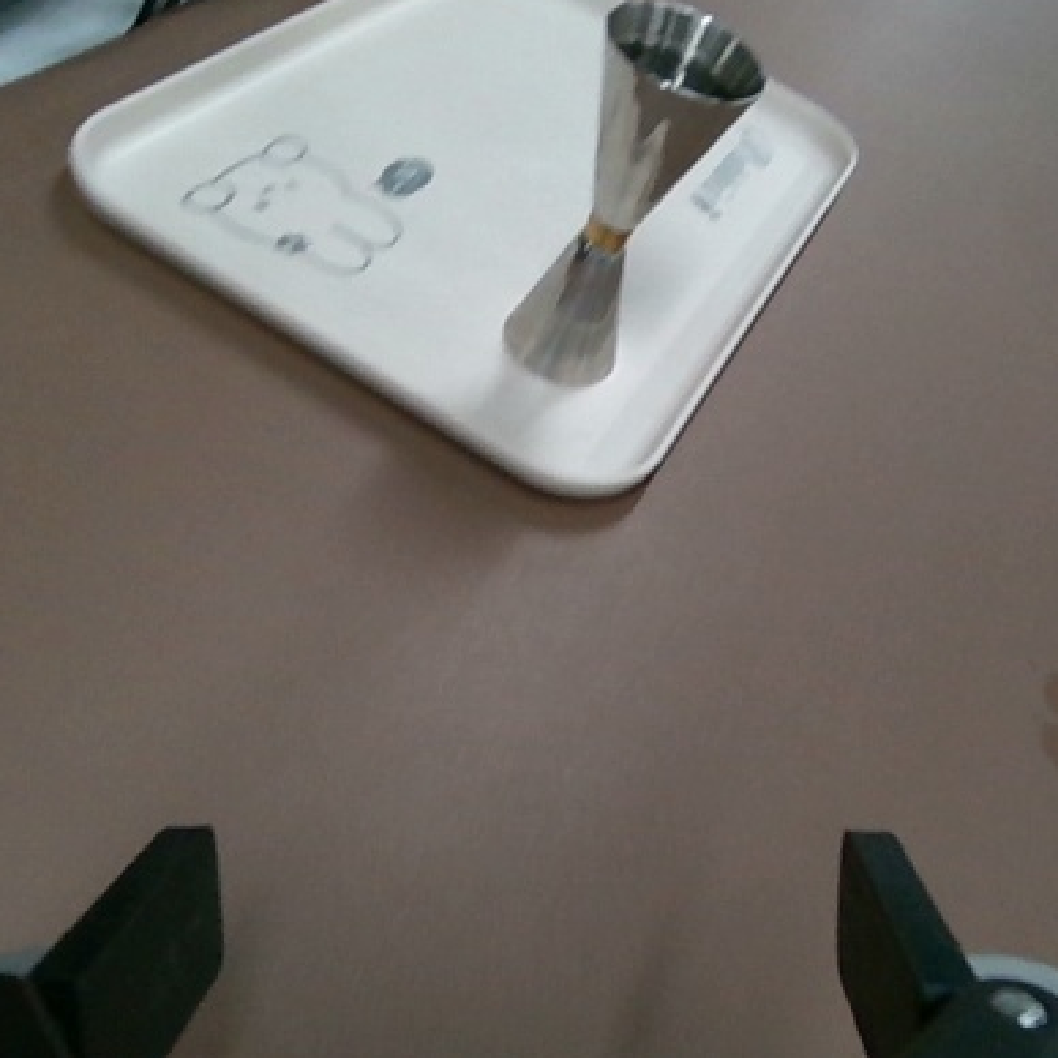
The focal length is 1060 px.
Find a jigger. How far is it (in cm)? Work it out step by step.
Location: (633, 197)
Edges: (518, 361), (707, 13)
Span in the image = √((707 − 518)² + (361 − 13)²) = 396 px
Real span ≈ 12.4 cm
Distance from the camera = focal length × real span / span in the image = 1060 × 12.4 / 396 = 33.2 cm
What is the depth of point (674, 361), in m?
0.388
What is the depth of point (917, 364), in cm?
44.3
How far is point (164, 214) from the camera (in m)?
0.348
